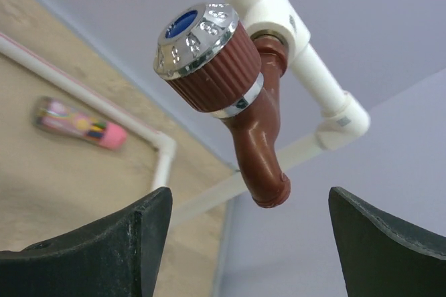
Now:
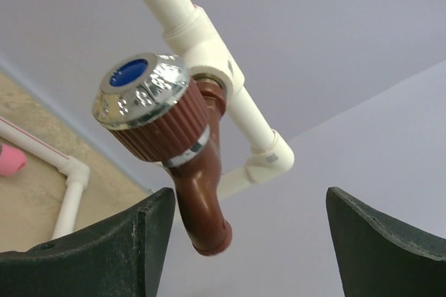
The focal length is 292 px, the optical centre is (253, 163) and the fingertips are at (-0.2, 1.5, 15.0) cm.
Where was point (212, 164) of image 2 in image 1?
[269, 117]
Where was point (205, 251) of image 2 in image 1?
[263, 202]
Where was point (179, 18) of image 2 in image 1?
out of view
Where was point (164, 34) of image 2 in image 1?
out of view
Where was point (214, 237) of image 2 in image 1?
[271, 188]
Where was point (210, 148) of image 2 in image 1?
[267, 101]
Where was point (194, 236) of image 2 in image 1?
[252, 188]
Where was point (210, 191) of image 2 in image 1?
[266, 143]
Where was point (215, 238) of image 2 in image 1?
[272, 190]
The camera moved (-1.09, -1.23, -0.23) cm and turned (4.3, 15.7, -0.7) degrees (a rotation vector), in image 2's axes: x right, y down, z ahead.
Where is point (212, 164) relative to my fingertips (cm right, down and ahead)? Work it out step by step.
In image 1: (269, 117)
Lens distortion: small
With the camera's turn undone = (269, 117) rotated by (-4.3, -15.7, 0.7) degrees = (189, 138)
Disparity in y = 138 − 164 = -26 px
Pixels from centre = 138 − 163 = -25 px
Depth = (focal length × move down − pixels from centre × move ahead) ÷ disparity = (292 × (-1.23) − (-25) × (-0.23)) ÷ (-26) = (-359.16 − 5.75) ÷ (-26) = -364.91 ÷ (-26) = 14.0 cm
Right of the camera = (x − centre x) × depth ÷ focal length = (212 − 253) × 14.0 ÷ 292 = -2.0 cm
Down from the camera = (y − centre y) × depth ÷ focal length = (164 − 163) × 14.0 ÷ 292 = 0.0 cm
From the fingertips = (right, down, depth) − fingertips = (-2.0, 0.0, 14.0) − (-0.2, 1.5, 15.0) = (-1.8, -1.5, -1.0) cm
Between the fingers? maybe
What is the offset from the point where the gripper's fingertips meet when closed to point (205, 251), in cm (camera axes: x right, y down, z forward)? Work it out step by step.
In image 1: (263, 202)
Lens distortion: small
With the camera's turn undone = (263, 202) rotated by (-4.3, -15.7, 0.7) degrees = (181, 226)
Disparity in y = 226 − 251 = -25 px
Pixels from centre = 226 − 163 = 63 px
Depth = (focal length × move down − pixels from centre × move ahead) ÷ disparity = (292 × (-1.23) − 63 × (-0.23)) ÷ (-25) = (-359.16 − (-14.49)) ÷ (-25) = -344.67 ÷ (-25) = 13.8 cm
Right of the camera = (x − centre x) × depth ÷ focal length = (205 − 253) × 13.8 ÷ 292 = -2.3 cm
Down from the camera = (y − centre y) × depth ÷ focal length = (251 − 163) × 13.8 ÷ 292 = 4.2 cm
From the fingertips = (right, down, depth) − fingertips = (-2.3, 4.2, 13.8) − (-0.2, 1.5, 15.0) = (-2.1, 2.7, -1.2) cm
Between the fingers? maybe
